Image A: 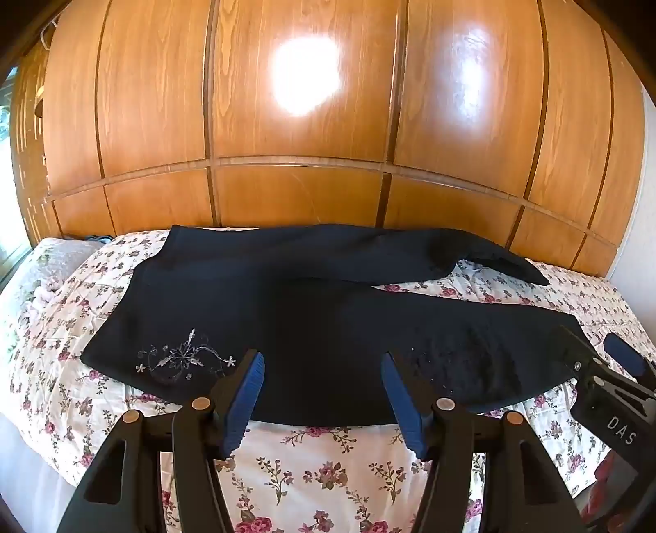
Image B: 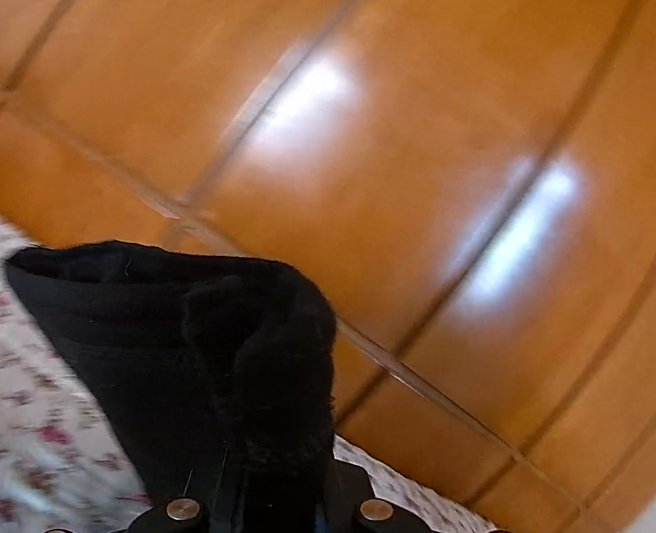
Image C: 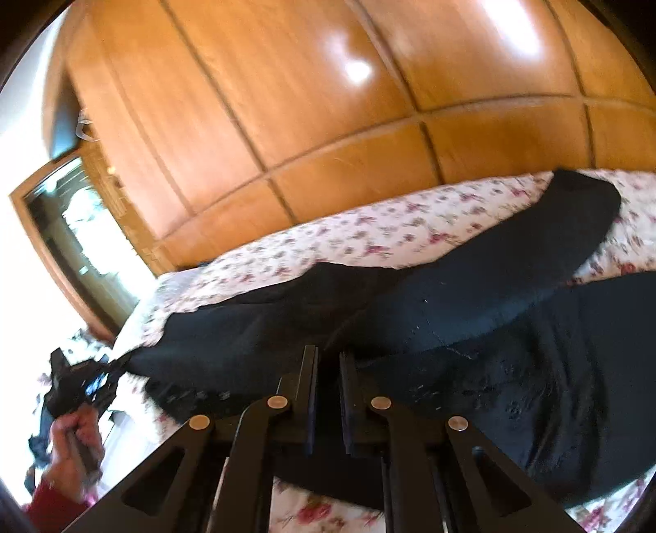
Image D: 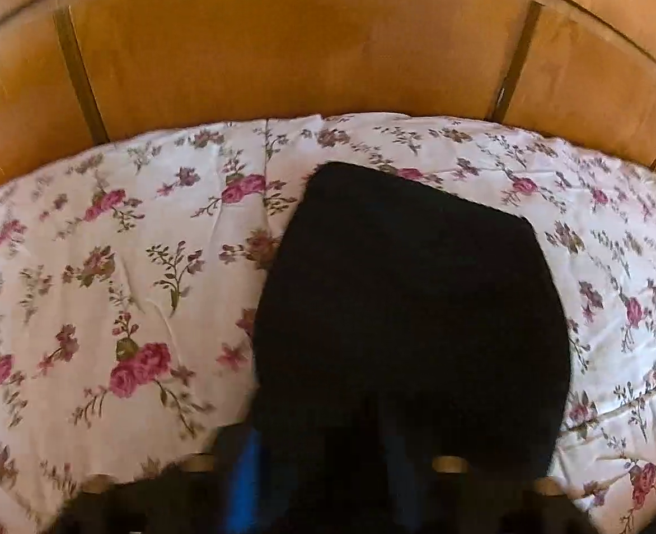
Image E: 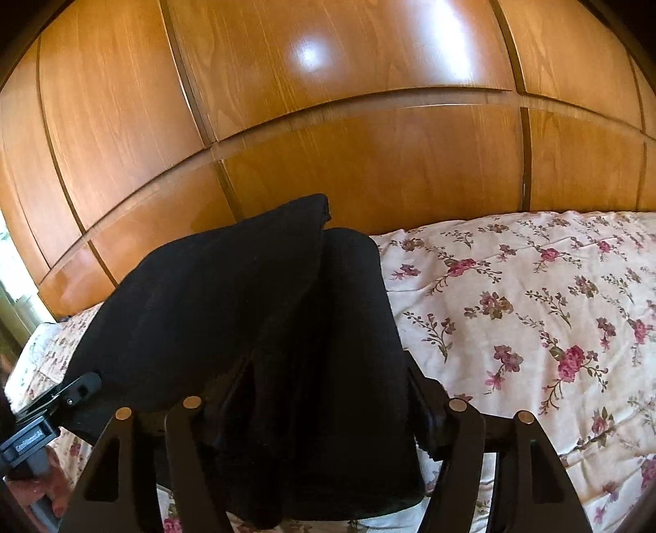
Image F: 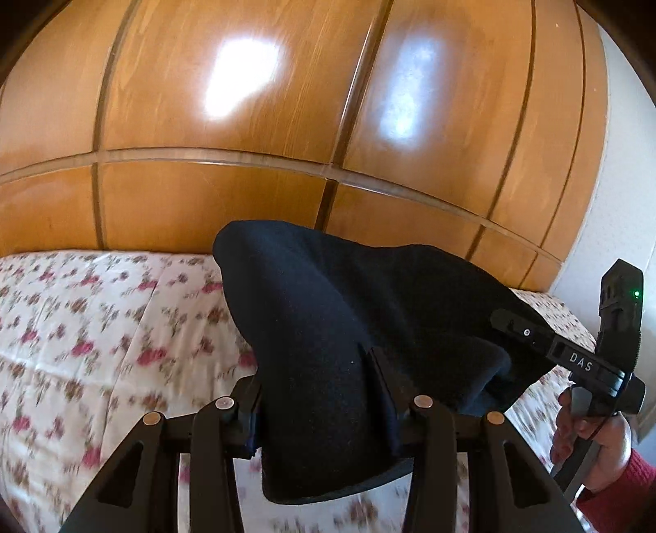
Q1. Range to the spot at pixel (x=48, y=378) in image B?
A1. Measured from the camera, the spot at pixel (x=48, y=378) in image B is 31.0 centimeters away.

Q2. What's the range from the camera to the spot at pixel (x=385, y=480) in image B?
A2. Relative to the camera, the spot at pixel (x=385, y=480) in image B sits at a depth of 59.2 centimeters.

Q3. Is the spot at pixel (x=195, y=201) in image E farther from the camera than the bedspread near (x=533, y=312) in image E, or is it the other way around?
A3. Between the spot at pixel (x=195, y=201) in image E and the bedspread near (x=533, y=312) in image E, the one lying at greater depth is the spot at pixel (x=195, y=201) in image E.

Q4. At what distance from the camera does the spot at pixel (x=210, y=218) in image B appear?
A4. The spot at pixel (x=210, y=218) in image B lies at roughly 56.8 centimeters from the camera.

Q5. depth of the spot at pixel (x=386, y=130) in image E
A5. The spot at pixel (x=386, y=130) in image E appears at a camera distance of 23.5 centimeters.

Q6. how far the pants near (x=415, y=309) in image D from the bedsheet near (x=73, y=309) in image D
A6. The straight-line distance between the pants near (x=415, y=309) in image D and the bedsheet near (x=73, y=309) in image D is 20.1 centimeters.

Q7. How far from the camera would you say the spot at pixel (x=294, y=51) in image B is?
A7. The distance from the camera to the spot at pixel (x=294, y=51) in image B comes out to 53.5 centimeters.

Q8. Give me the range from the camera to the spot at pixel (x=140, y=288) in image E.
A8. The camera sees the spot at pixel (x=140, y=288) in image E at a depth of 18.6 centimeters.

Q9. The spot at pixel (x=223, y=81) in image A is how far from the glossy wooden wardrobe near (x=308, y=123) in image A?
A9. The distance separating the glossy wooden wardrobe near (x=308, y=123) in image A and the spot at pixel (x=223, y=81) in image A is roughly 20.9 centimeters.

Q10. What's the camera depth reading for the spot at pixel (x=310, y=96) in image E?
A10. The picture puts the spot at pixel (x=310, y=96) in image E at a depth of 21.7 centimeters.

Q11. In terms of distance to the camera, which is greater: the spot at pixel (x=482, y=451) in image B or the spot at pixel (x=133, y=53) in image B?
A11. When the spot at pixel (x=482, y=451) in image B and the spot at pixel (x=133, y=53) in image B are compared by camera distance, the farther is the spot at pixel (x=482, y=451) in image B.

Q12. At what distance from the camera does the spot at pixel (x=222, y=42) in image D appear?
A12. The z-distance from the camera to the spot at pixel (x=222, y=42) in image D is 22.1 centimeters.

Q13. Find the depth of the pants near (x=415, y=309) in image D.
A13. The depth of the pants near (x=415, y=309) in image D is 17.4 centimeters.

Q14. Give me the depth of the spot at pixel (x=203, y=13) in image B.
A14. Along the camera's viewing axis, the spot at pixel (x=203, y=13) in image B is 50.4 centimeters out.

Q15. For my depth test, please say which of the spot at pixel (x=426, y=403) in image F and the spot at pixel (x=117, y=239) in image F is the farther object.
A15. Comparing how far the spot at pixel (x=426, y=403) in image F and the spot at pixel (x=117, y=239) in image F are from the camera, the farther is the spot at pixel (x=117, y=239) in image F.

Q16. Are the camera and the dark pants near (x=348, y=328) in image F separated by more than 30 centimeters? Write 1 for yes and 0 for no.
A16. 0

